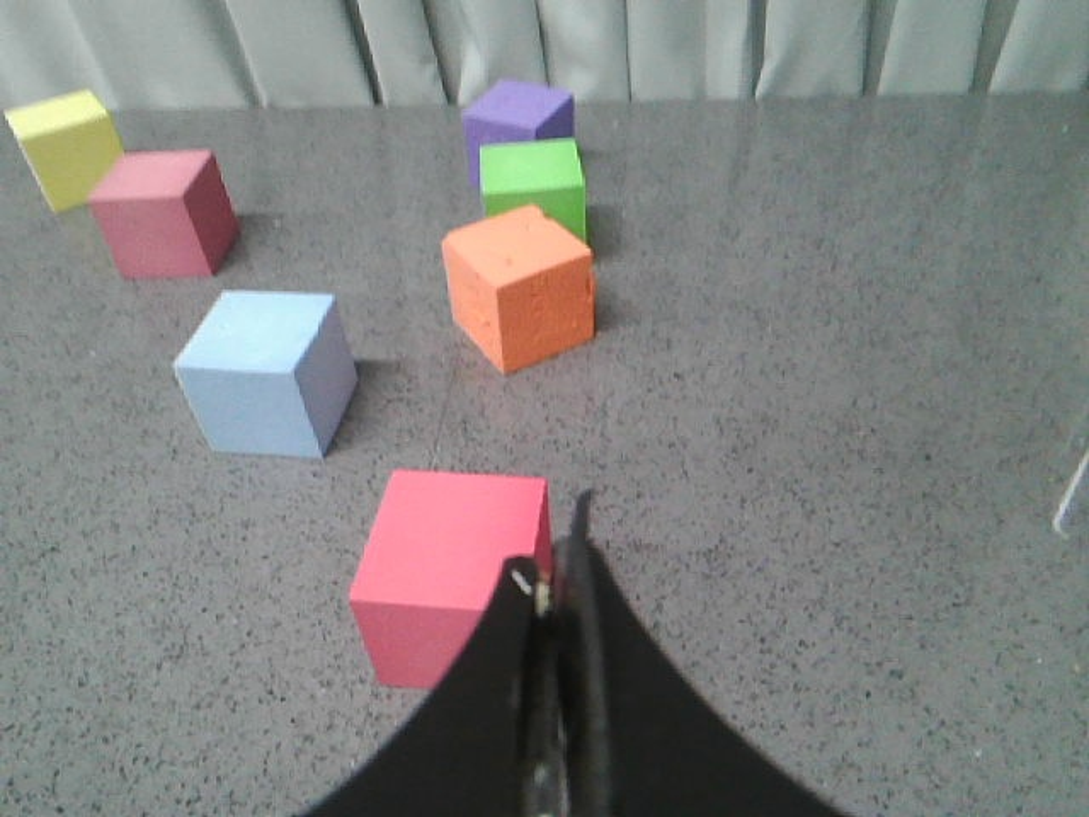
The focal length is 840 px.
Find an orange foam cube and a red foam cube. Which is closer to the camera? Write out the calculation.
Orange foam cube: at (519, 273), depth: about 42.7 cm
Red foam cube: at (160, 205), depth: about 51.2 cm
Depths: 42.7 < 51.2
Closer to the camera: orange foam cube
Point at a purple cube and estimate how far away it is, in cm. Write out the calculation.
Location: (516, 111)
Opposite edges: (467, 145), (566, 92)
Span in the image = sqrt((566 - 467)^2 + (145 - 92)^2) = 112 px
True span: about 7.8 cm
Distance = focal length * true span / span in the image = 840 * 7.8 / 112 = 58.5 cm
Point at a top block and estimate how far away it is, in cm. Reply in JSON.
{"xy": [65, 135], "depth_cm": 59.8}
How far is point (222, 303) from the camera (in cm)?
42.5
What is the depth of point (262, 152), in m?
0.679
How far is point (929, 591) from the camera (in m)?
0.346
